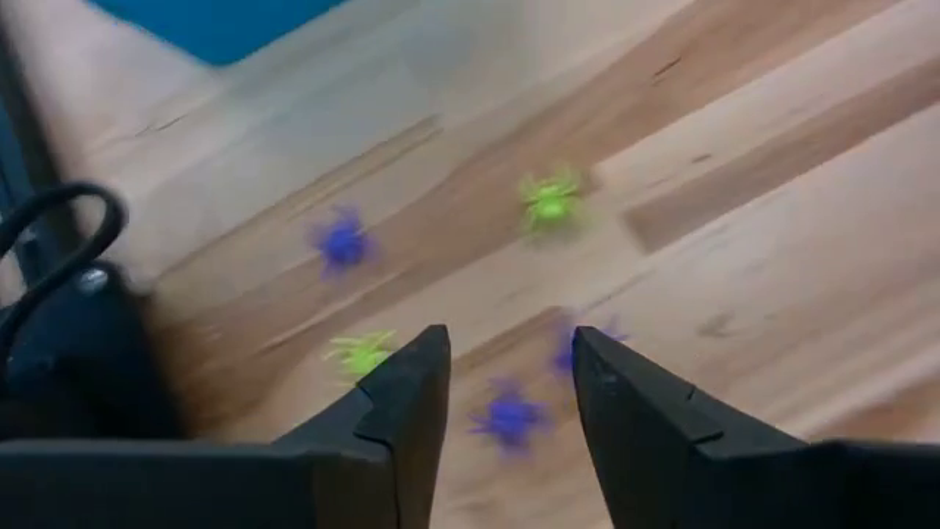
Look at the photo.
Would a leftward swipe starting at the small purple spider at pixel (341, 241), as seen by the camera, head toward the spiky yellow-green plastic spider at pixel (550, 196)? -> no
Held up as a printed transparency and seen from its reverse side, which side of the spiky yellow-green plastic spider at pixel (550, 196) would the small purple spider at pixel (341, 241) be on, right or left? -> right
